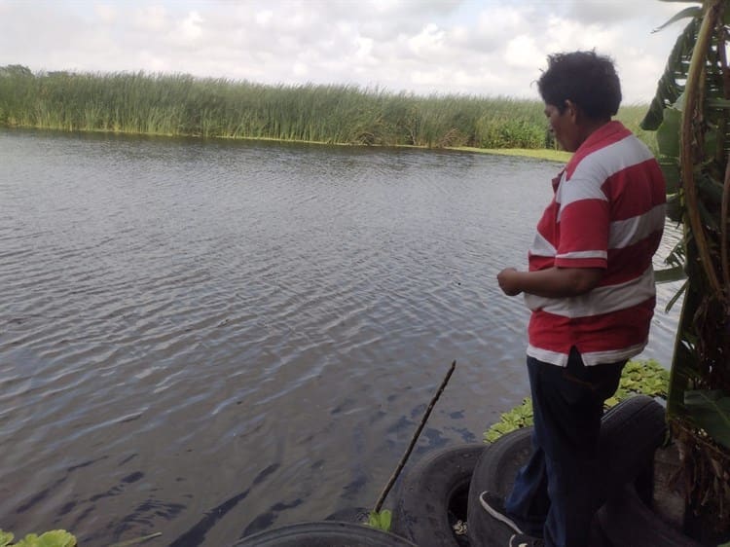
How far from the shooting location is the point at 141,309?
6.41 metres

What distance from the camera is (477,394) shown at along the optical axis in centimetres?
521

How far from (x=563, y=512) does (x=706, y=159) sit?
132 centimetres

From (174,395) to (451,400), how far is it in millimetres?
2126

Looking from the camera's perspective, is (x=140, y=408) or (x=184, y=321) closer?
(x=140, y=408)

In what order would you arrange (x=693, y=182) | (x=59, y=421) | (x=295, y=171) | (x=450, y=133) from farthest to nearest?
(x=450, y=133)
(x=295, y=171)
(x=59, y=421)
(x=693, y=182)

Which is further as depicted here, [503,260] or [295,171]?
[295,171]

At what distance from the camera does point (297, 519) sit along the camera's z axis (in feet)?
11.8

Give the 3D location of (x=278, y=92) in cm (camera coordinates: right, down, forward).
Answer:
(-366, -767, 2742)

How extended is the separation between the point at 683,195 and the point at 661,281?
2.38 feet

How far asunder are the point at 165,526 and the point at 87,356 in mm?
2318

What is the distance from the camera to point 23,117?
2464 cm

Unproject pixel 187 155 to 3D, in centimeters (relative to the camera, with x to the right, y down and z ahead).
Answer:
(-512, -341, 1859)

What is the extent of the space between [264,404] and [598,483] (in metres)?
2.93

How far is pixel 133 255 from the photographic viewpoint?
816cm

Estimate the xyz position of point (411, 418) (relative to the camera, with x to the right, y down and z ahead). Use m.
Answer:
(0.34, 1.06, 4.75)

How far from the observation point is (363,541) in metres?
2.45

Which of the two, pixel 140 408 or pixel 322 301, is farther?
pixel 322 301

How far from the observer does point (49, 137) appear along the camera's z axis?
20828 millimetres

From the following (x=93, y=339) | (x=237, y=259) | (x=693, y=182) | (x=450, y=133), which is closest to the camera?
(x=693, y=182)

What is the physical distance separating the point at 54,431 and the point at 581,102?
383 centimetres

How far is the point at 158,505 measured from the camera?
363 centimetres

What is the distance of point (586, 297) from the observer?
214cm
